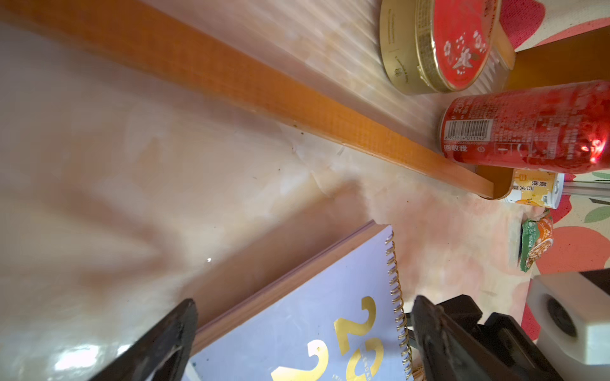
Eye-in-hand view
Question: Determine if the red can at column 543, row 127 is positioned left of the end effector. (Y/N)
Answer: N

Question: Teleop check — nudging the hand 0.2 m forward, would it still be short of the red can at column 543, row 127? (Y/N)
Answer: N

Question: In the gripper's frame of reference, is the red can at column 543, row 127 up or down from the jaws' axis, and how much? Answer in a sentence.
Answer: I'd say 0.052 m up.

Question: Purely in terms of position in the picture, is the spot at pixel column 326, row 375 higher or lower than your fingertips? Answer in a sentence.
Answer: The spot at pixel column 326, row 375 is lower in the picture.

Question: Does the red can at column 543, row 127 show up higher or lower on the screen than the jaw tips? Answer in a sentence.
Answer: The red can at column 543, row 127 is higher in the camera image.

